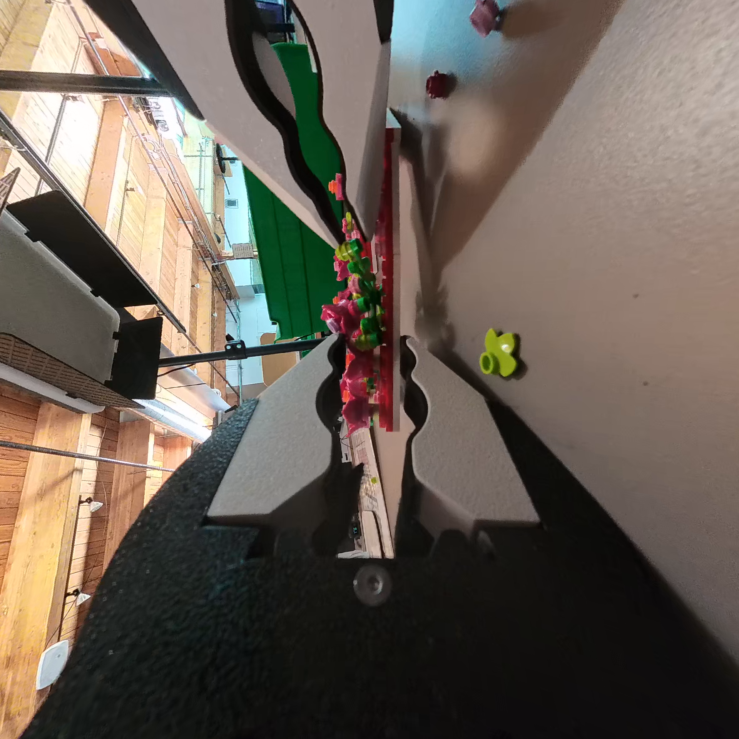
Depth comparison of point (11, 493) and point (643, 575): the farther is point (11, 493).
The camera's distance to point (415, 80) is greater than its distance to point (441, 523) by 6.4 centimeters.
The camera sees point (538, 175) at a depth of 7.3 centimeters.
